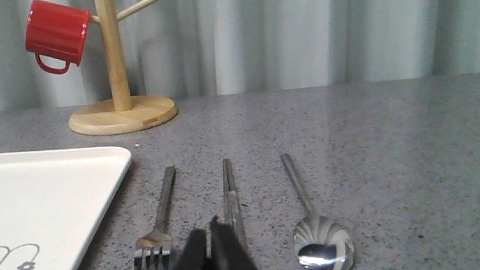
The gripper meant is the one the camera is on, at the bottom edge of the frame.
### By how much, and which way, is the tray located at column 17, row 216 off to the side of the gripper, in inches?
Should be 6.3 inches to the left.

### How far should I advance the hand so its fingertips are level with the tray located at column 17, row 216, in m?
Looks like 0.211 meters.

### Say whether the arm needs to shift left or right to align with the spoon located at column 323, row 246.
Pretty sure it's right.

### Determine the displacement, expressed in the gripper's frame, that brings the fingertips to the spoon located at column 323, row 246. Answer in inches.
The gripper should go 2.8 inches to the right, 3.4 inches down and 5.2 inches forward.

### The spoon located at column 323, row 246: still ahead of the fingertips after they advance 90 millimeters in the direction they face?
Yes.

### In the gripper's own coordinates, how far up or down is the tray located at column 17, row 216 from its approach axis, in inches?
The up/down move of the end effector in its own frame that lines it up with the tray located at column 17, row 216 is 4.4 inches down.

